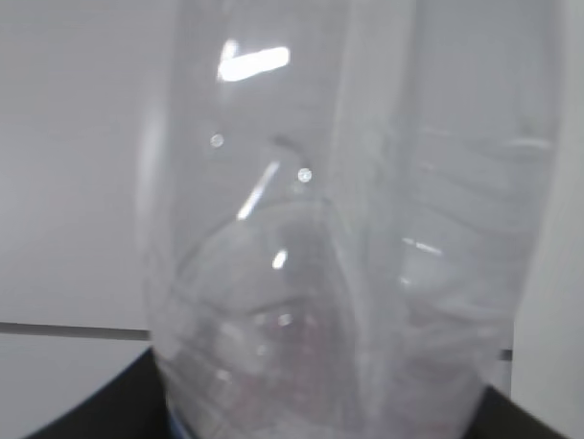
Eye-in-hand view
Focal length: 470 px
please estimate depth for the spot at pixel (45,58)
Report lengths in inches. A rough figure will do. Seen from the camera, the spot at pixel (45,58) lies at a depth of 13 in.
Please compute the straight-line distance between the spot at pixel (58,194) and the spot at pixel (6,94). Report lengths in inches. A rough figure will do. Taking depth into account, the spot at pixel (58,194) and the spot at pixel (6,94) are 3 in apart.
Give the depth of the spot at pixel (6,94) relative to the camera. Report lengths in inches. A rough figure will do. The distance between the lens and the spot at pixel (6,94) is 14 in.
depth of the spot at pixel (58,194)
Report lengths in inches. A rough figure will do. The camera is separated from the spot at pixel (58,194) by 14 in.
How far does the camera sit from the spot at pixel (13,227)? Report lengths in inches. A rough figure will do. The camera's distance to the spot at pixel (13,227) comes out to 14 in.
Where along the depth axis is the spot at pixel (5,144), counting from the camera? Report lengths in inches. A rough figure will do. The estimated depth of the spot at pixel (5,144) from the camera is 14 in.
